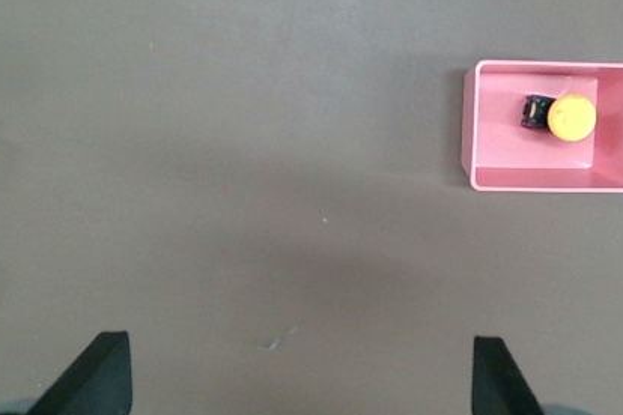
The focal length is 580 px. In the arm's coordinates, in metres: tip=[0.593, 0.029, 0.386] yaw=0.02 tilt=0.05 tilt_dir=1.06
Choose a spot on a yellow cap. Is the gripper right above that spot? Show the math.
Yellow cap: at (571, 113)
Going straight down, the gripper lands at: (319, 171)
Gap right in the image: about 0.204 m
Gap up in the image: about 0.055 m
Image right, in the arm's axes = (cos(yaw), sin(yaw)) = (cos(0.02), sin(0.02)) = (1.000, 0.020)
Image up, in the arm's axes = (-sin(yaw), cos(yaw)) = (-0.020, 1.000)
Move = gap right * image right + gap up * image up = 0.204 * (1.000, 0.020) + 0.055 * (-0.020, 1.000) = (0.203, 0.059) m
Goal = tip + move = (0.593, 0.029) + (0.203, 0.059) = (0.796, 0.088) m
Distance to move = sqrt(0.203^2 + 0.059^2) = 0.211 m
Lined up (within 0.02 m)? 0.211 >= 0.02, so no
